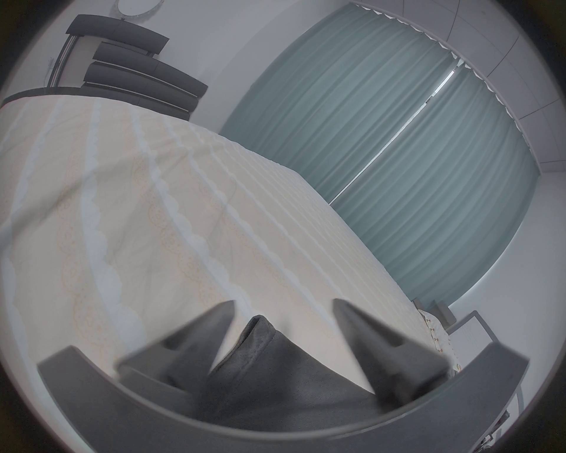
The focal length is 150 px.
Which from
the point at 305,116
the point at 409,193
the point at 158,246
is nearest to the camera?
the point at 158,246

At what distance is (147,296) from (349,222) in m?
1.393

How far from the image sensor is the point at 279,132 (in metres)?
1.421

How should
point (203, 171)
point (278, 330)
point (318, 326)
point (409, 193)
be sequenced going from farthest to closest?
1. point (409, 193)
2. point (203, 171)
3. point (318, 326)
4. point (278, 330)

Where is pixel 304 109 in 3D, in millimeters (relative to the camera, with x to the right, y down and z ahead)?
(218, -1151, 1279)

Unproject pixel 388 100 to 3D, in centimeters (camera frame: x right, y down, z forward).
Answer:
(95.1, -112.7, 94.6)

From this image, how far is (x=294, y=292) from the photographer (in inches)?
6.58

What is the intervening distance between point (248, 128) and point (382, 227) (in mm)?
1756

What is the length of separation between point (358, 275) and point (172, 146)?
19.82 inches

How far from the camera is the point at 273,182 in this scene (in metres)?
0.447

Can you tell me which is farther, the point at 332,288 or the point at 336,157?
the point at 336,157

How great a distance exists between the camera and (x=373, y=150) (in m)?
1.114

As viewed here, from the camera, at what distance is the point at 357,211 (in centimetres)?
124.7

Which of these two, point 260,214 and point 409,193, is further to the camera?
point 409,193

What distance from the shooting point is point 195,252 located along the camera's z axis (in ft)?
0.386

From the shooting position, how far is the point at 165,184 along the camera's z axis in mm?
141

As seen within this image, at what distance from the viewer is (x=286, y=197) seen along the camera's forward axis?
426mm

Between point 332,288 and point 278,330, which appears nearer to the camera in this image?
point 278,330

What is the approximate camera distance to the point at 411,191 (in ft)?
3.404

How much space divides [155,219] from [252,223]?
12.3 cm

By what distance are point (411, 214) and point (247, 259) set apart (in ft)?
4.807

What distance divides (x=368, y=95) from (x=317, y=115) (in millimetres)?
536

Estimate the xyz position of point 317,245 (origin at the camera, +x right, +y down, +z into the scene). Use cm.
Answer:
(7.5, 4.1, 31.9)
